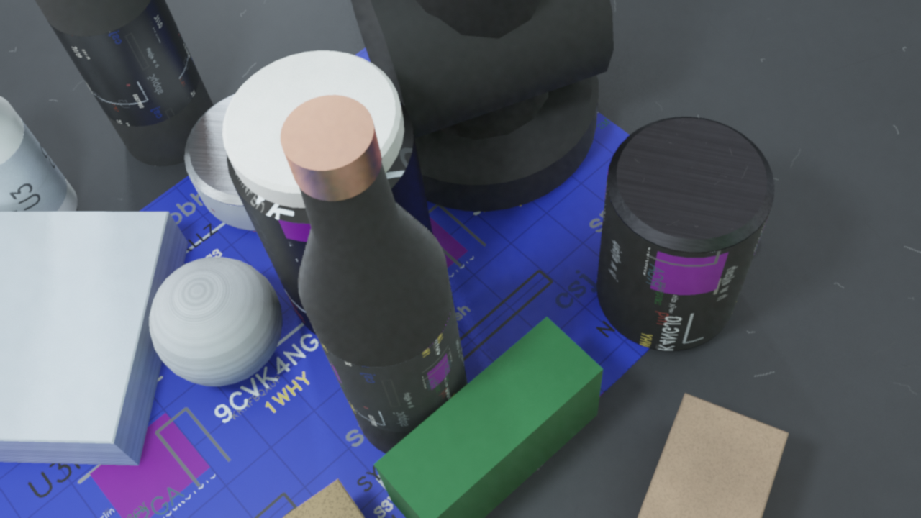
please estimate depth for the ball at (216, 321)
Measure in cm.
It's roughly 46.6 cm from the lens.
please estimate depth for the bottle at (370, 275)
Measure in cm.
It's roughly 34.8 cm from the lens.
please estimate depth for the block at (495, 429)
Measure in cm.
It's roughly 43.2 cm from the lens.
please estimate depth for the spot at pixel (220, 172)
Measure in cm.
It's roughly 54.5 cm from the lens.
please estimate depth for the can at (680, 230)
Measure in cm.
It's roughly 41.7 cm from the lens.
please estimate depth for the spot at pixel (375, 324)
Measure in cm.
It's roughly 36.4 cm from the lens.
